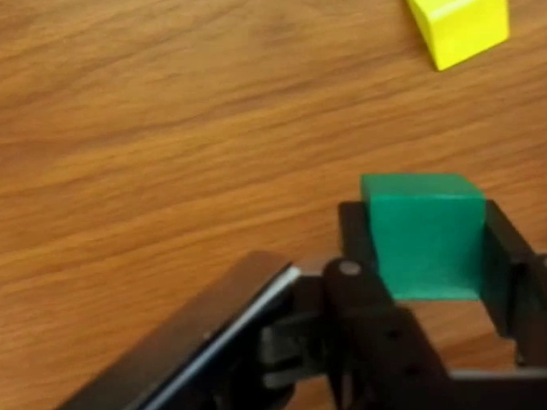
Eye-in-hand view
Measured from the camera, the spot at pixel (66, 2) is two hundred twenty-eight millimetres away.
The small green cube at (428, 240) sits one hundred fifty-five millimetres from the camera.
Comparing the spot at pixel (413, 378) and the spot at pixel (108, 64), the smaller distance from the camera belongs to the spot at pixel (413, 378).
